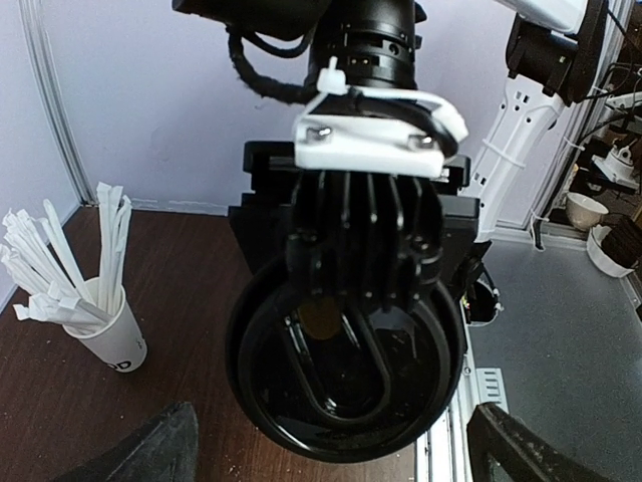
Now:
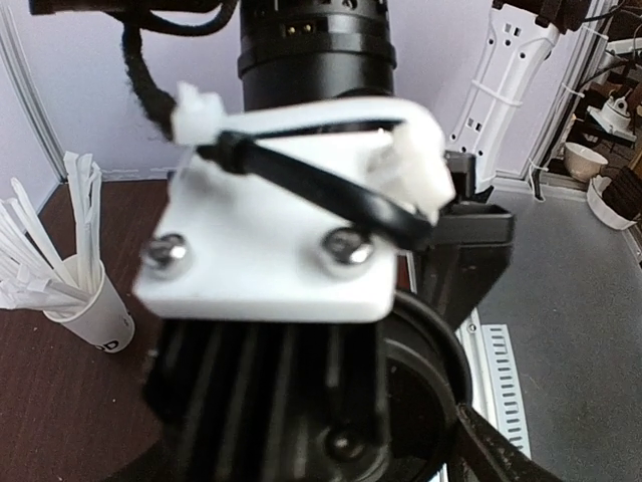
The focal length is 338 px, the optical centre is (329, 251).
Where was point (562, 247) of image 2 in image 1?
[559, 295]
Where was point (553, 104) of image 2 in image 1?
[555, 157]
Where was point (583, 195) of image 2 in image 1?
[583, 244]
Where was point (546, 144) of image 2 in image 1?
[547, 195]
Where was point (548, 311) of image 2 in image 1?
[542, 357]
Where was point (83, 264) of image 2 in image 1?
[106, 287]
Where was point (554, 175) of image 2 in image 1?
[555, 224]
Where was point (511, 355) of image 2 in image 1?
[503, 398]
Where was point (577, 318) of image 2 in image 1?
[570, 363]
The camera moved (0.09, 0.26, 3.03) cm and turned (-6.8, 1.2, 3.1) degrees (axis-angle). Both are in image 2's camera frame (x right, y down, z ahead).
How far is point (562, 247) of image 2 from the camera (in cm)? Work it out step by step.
In image 1: (559, 295)
Lens distortion: too large to triangulate
Estimated depth: about 49.0 cm
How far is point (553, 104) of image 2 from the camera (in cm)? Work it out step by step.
In image 1: (555, 157)
Lens distortion: too large to triangulate
Estimated depth: about 47.2 cm
